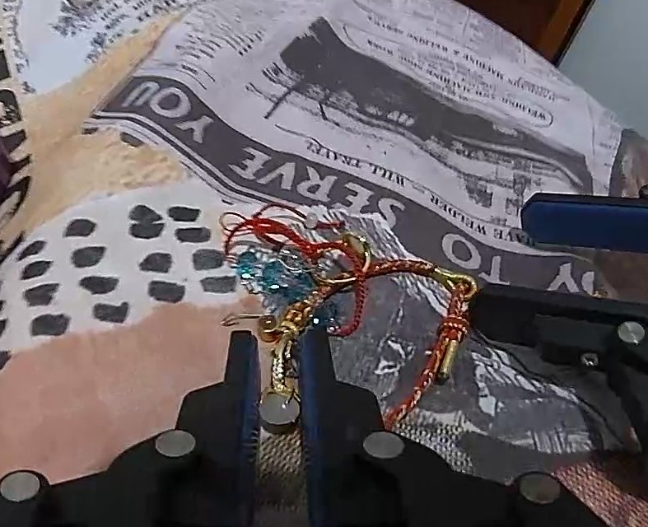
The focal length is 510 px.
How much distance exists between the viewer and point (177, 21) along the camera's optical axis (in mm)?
219

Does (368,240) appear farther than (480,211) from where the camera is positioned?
No

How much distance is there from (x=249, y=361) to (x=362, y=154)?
0.114m

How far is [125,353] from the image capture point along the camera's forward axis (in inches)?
5.10

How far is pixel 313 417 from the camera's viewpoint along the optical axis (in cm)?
9.3

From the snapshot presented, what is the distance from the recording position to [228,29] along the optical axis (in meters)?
0.220

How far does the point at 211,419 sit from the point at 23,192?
147 mm

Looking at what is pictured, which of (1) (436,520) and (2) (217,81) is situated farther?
(2) (217,81)

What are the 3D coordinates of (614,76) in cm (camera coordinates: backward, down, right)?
(-104.0, -44.0, 73.0)

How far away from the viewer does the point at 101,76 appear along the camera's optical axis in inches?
8.30

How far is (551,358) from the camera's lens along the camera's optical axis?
121 millimetres

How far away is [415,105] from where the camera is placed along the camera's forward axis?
9.50 inches

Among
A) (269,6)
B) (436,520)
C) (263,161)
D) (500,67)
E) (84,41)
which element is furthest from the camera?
(500,67)

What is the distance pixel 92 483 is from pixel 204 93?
161 mm

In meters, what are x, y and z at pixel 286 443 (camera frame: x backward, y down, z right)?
(-0.121, 0.045, -0.009)

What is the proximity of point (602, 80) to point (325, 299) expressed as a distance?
4.109 ft

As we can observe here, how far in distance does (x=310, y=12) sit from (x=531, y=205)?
0.572ft

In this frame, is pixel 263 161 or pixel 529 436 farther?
pixel 263 161

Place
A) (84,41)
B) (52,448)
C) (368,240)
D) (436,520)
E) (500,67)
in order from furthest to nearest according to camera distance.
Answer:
(500,67) > (84,41) > (368,240) > (52,448) > (436,520)

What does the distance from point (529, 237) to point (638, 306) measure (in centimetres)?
6.9

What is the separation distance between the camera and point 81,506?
67mm

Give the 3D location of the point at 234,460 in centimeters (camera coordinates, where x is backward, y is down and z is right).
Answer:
(-8.1, 3.4, -1.5)

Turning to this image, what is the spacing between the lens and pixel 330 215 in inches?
6.77
